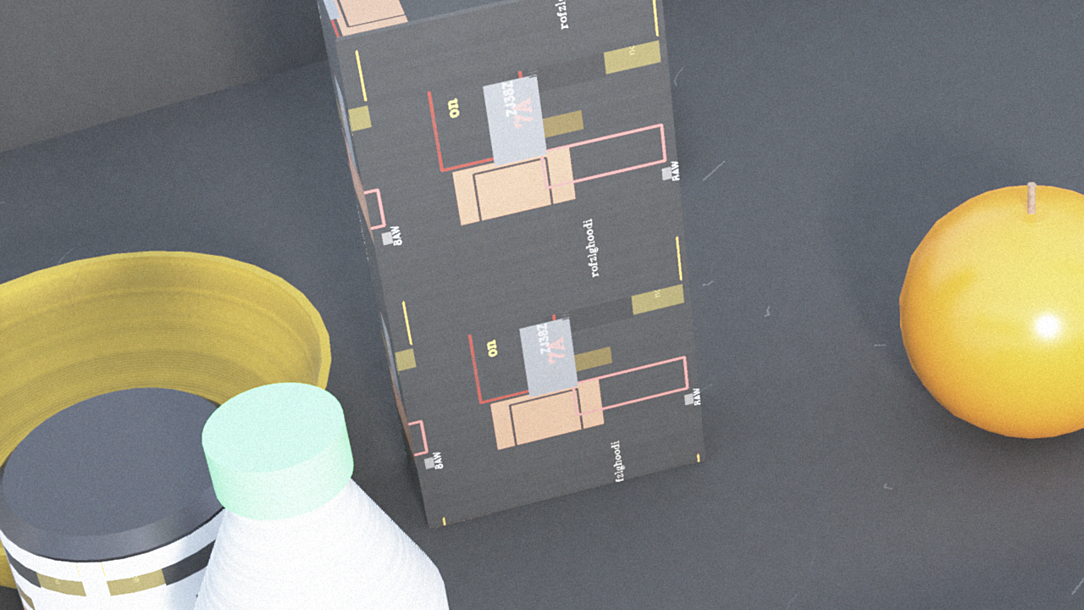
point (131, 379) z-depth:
769 millimetres.
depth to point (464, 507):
704 millimetres.
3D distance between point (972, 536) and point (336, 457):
277 millimetres.
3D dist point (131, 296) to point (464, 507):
151 millimetres.
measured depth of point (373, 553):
477 millimetres.
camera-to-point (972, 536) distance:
674 millimetres.
